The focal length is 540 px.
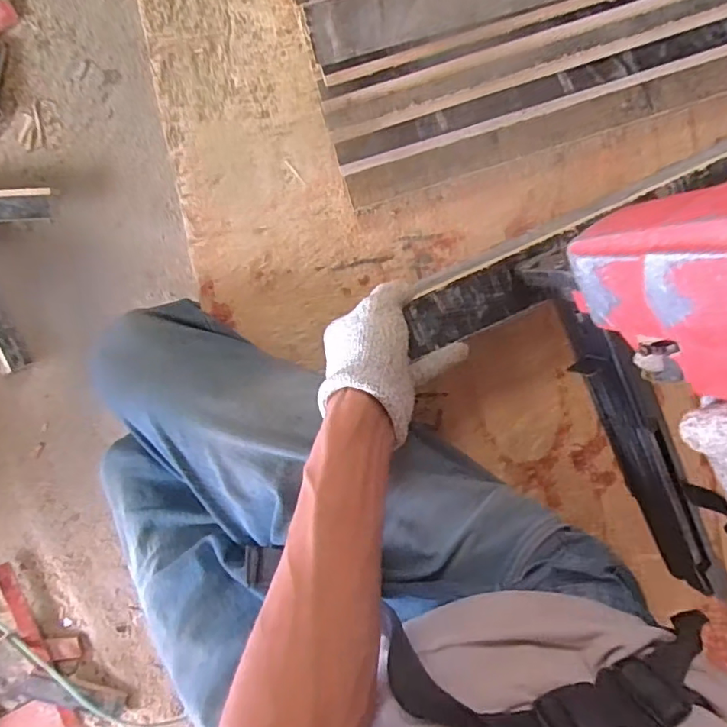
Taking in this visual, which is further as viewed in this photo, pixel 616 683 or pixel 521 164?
pixel 521 164

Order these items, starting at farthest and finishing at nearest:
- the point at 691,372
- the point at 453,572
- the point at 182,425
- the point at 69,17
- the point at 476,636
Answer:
1. the point at 69,17
2. the point at 182,425
3. the point at 453,572
4. the point at 476,636
5. the point at 691,372

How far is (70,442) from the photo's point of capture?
127.0 centimetres

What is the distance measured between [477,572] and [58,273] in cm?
109.8

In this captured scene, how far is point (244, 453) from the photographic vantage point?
0.440 m

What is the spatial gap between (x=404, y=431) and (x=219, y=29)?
378 mm

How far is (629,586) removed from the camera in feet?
1.308

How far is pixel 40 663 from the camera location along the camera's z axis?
1336mm

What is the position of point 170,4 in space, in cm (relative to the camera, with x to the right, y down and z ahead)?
(-16.7, -31.0, 45.5)

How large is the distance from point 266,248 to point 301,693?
35.3 centimetres

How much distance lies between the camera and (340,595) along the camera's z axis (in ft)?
1.043

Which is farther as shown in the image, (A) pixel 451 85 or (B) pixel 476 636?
(A) pixel 451 85

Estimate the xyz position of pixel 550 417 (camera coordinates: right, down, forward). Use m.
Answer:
(0.176, 0.050, 0.516)

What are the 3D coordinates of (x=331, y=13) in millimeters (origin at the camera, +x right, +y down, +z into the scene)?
(-22, -247, 375)

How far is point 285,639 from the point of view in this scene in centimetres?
29.9

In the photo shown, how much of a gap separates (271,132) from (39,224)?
33.86 inches

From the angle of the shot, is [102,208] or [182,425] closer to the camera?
[182,425]

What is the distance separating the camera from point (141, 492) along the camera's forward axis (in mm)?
597

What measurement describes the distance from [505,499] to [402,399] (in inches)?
4.82

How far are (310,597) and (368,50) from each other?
1.256 ft

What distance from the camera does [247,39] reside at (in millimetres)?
458

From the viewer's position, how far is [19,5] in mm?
1017

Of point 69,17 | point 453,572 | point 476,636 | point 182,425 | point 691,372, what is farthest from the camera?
point 69,17
